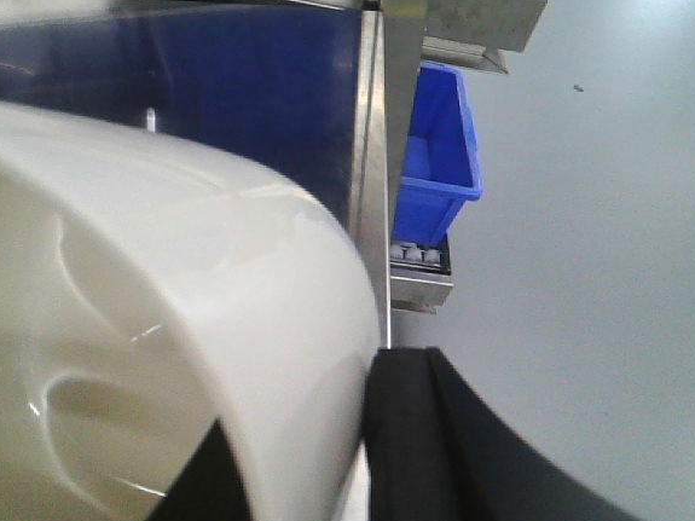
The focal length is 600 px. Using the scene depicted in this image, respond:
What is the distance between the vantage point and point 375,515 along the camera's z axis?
80 mm

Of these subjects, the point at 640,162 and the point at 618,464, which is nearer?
the point at 618,464

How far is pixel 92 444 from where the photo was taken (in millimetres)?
170

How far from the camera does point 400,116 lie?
0.65 metres

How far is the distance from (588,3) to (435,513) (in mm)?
2532

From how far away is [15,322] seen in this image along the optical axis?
0.17 meters

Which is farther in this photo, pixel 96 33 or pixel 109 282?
pixel 96 33

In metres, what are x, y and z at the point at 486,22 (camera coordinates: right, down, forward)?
(0.143, -0.246, 0.616)

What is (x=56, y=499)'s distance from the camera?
169mm

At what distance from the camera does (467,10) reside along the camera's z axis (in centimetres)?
60.5

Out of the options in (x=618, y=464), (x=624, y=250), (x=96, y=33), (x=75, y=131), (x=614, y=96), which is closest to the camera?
(x=75, y=131)

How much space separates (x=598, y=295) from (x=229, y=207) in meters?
1.29

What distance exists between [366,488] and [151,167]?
182mm

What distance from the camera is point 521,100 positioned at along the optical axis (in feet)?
5.40

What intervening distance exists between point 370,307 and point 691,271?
139.0 cm

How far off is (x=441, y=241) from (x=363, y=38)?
1.863 feet

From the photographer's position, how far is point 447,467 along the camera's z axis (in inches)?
3.38

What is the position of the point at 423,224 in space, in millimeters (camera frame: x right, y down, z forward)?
(131, -62, 1032)

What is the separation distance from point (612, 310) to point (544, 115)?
0.61 m

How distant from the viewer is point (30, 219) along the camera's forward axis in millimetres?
156

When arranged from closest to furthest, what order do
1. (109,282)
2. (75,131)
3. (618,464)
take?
(75,131) → (109,282) → (618,464)

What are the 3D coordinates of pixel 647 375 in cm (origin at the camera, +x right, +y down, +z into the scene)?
(56.3, 21.5, 116.3)

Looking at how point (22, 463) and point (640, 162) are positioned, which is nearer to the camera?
point (22, 463)
